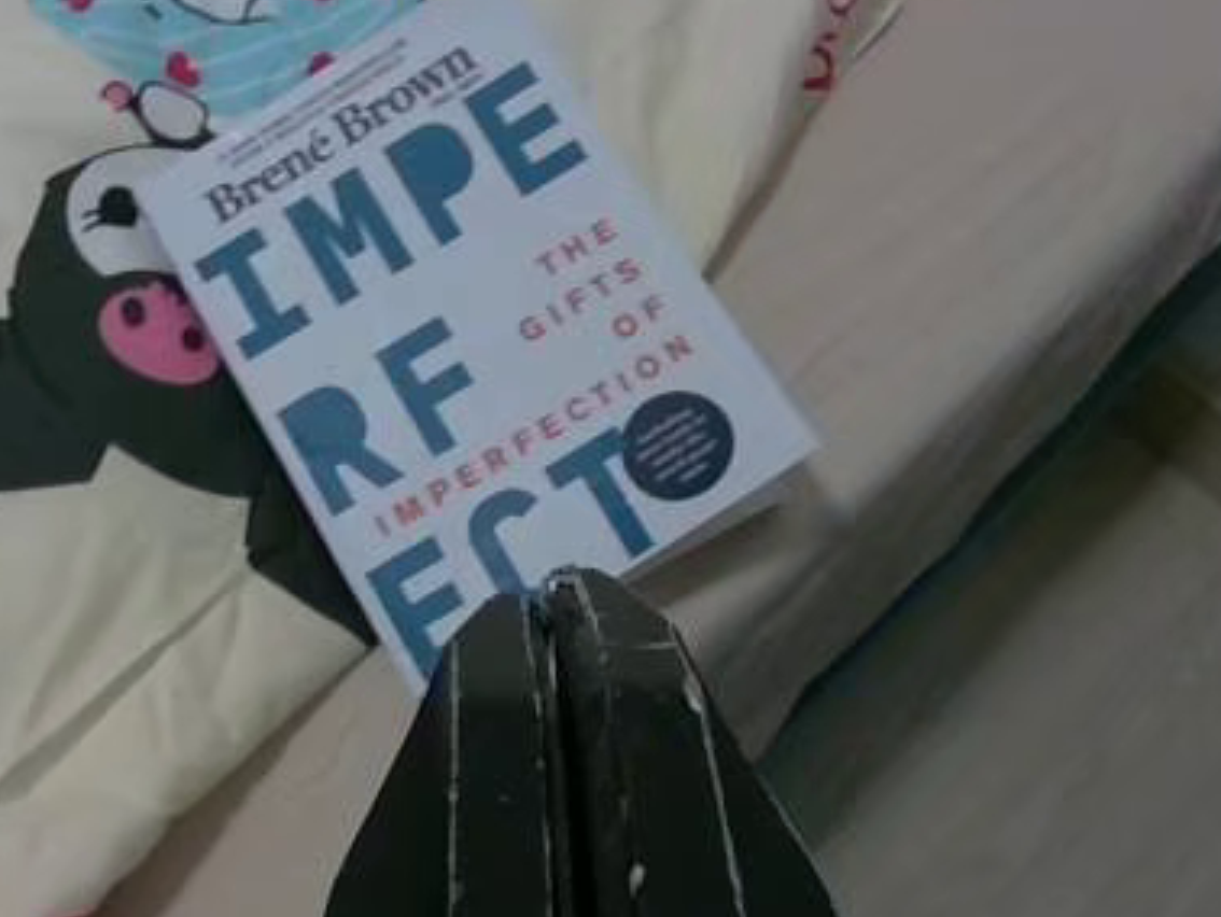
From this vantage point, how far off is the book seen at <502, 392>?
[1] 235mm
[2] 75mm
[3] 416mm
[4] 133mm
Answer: 3
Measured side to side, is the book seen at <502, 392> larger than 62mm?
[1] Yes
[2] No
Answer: 1
